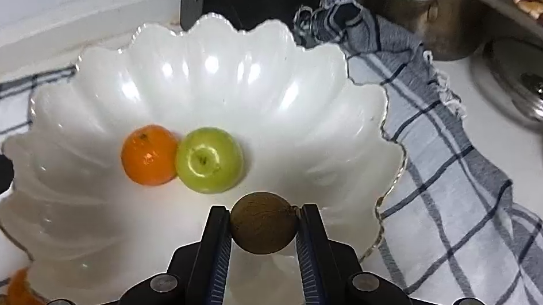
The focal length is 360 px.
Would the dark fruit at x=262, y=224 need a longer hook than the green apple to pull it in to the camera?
No.

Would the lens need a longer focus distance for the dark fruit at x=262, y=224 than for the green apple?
No.

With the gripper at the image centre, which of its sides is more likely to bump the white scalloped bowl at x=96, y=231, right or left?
Left.

